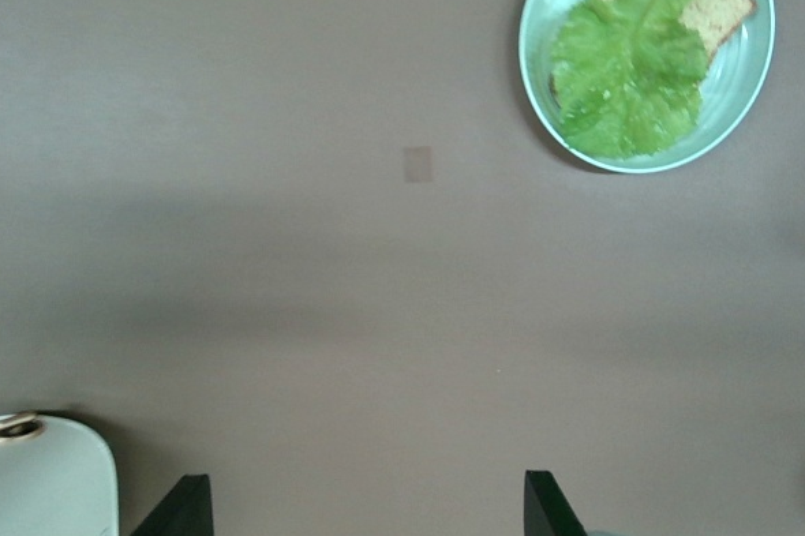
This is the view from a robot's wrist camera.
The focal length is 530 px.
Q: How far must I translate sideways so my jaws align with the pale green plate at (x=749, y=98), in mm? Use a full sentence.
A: Lining my fingers up with the pale green plate at (x=749, y=98) takes a sideways move of 282 millimetres right.
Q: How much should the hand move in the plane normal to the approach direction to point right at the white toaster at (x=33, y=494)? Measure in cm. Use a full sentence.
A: The alignment correction needed for the white toaster at (x=33, y=494) in the end effector's frame is 27.4 centimetres left and 12.1 centimetres down.
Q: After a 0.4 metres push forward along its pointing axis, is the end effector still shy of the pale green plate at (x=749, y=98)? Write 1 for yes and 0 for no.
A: 0
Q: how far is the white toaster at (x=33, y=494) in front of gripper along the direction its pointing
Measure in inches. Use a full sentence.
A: For the fingertips to be even with the white toaster at (x=33, y=494), the arm must advance 8.9 inches.
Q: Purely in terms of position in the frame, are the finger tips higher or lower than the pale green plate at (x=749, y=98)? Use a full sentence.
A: The finger tips are lower in the frame.
